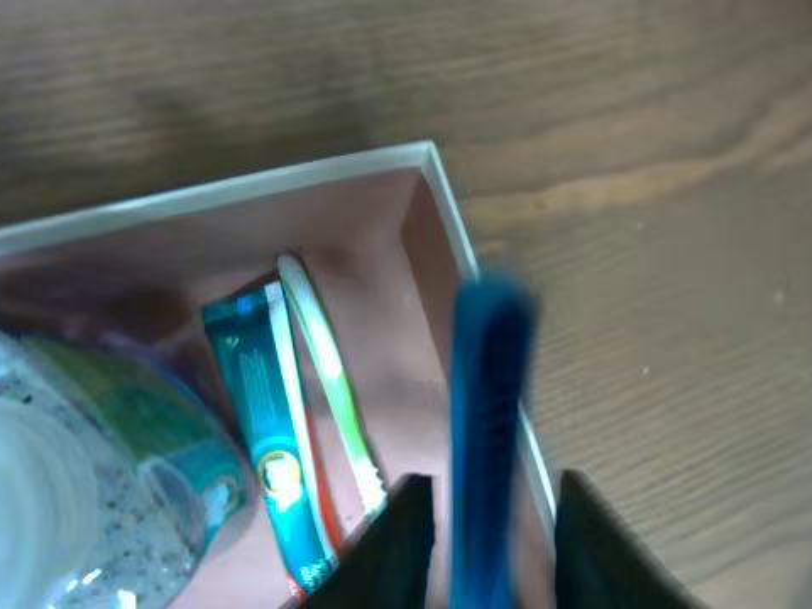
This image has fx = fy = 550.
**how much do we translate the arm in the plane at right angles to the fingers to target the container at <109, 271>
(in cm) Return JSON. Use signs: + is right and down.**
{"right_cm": -11.1, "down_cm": -0.9}

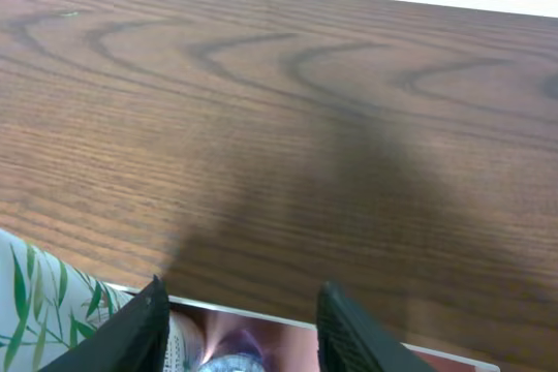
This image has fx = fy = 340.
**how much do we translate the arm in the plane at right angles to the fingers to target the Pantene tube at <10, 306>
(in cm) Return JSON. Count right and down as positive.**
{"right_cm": -4.4, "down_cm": -2.4}

